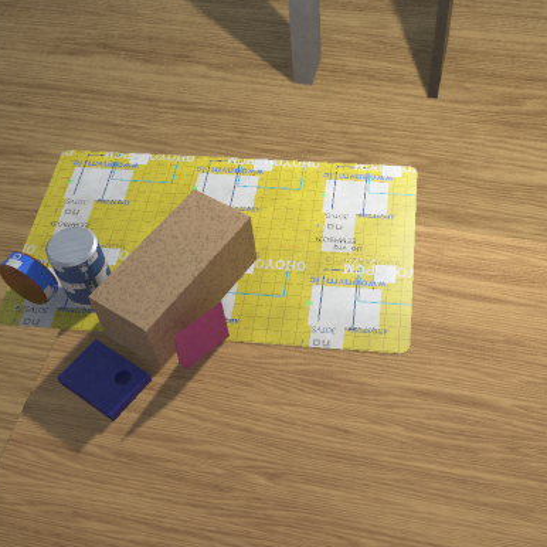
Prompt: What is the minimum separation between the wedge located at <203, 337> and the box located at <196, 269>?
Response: ~1.4 centimetres

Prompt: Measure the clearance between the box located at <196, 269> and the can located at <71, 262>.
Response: ~4.0 centimetres

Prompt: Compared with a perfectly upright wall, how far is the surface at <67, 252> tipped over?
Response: ~90 deg

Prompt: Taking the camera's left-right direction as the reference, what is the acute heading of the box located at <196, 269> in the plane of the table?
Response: ~55 deg

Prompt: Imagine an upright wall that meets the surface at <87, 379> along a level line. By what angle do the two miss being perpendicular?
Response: ~0 deg

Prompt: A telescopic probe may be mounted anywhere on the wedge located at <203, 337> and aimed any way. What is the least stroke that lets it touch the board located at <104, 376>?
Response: ~4.5 centimetres

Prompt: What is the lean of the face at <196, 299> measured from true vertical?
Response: ~0 deg

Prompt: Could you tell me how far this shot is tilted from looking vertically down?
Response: ~37 deg

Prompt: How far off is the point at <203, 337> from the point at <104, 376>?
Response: ~15.0 centimetres

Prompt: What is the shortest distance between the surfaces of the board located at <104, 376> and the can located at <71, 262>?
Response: ~6.5 centimetres

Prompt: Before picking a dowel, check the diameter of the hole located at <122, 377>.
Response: ~2.3 centimetres

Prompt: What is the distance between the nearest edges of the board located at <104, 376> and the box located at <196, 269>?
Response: ~1.7 centimetres

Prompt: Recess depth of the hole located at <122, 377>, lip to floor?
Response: ~1.2 centimetres

